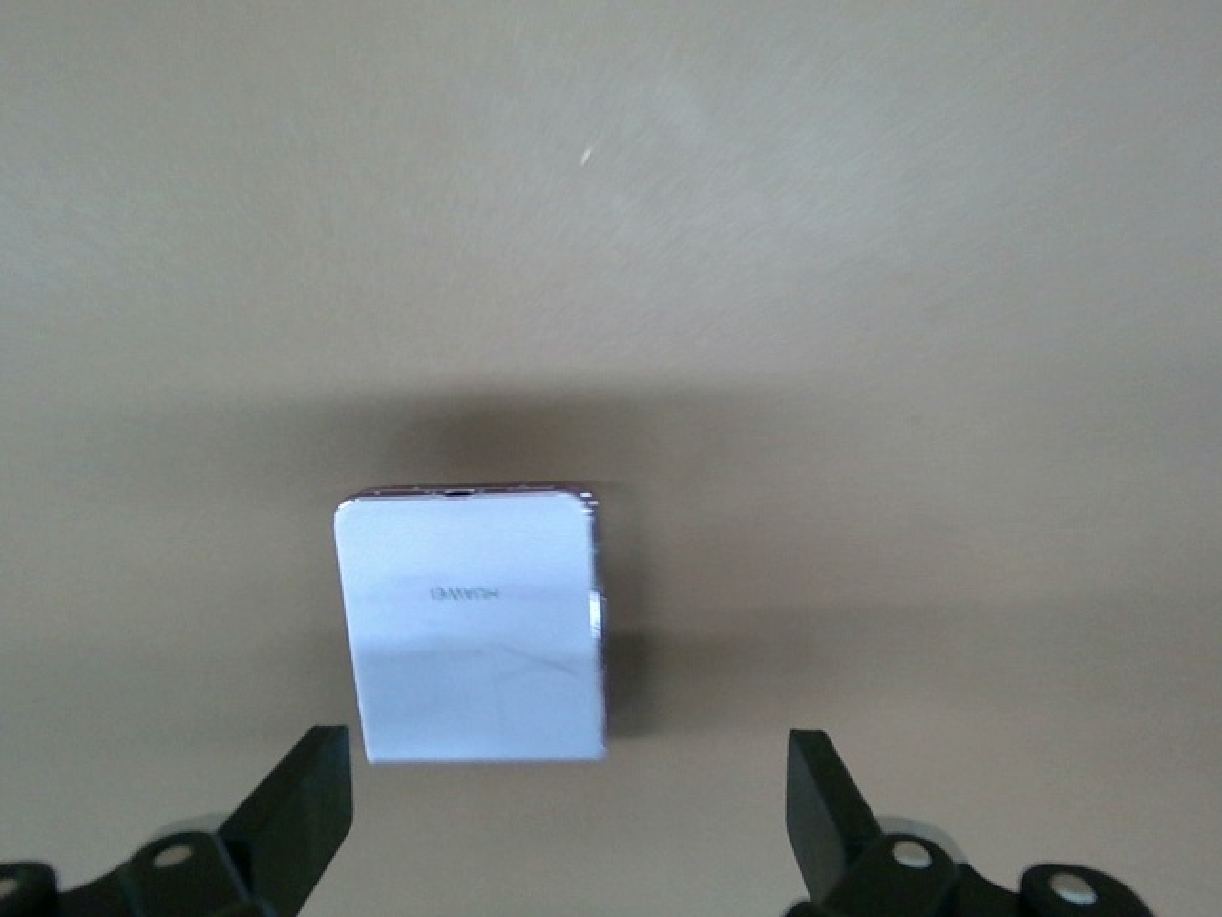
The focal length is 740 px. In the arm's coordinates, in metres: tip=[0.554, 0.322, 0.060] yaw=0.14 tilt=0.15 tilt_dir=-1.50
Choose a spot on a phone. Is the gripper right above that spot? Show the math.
Phone: pixel (472, 593)
Spot straight below the gripper: (582, 642)
Gap right in the picture ≈ -0.031 m
Gap up in the picture ≈ 0.015 m
Picture right, in the arm's axes = (cos(yaw), sin(yaw)) = (cos(0.14), sin(0.14)) = (0.990, 0.140)
Picture up, in the arm's axes = (-sin(yaw), cos(yaw)) = (-0.140, 0.990)
Move = gap right × picture right + gap up × picture up = -0.031 × (0.990, 0.140) + 0.015 × (-0.140, 0.990) = (-0.033, 0.011) m
Goal = tip + move = (0.554, 0.322) + (-0.033, 0.011) = (0.521, 0.333) m
Length of the move = √((-0.033)² + 0.011²) = 0.035 m
Lined up (within 0.02 m)? 0.035 ≥ 0.02, so no
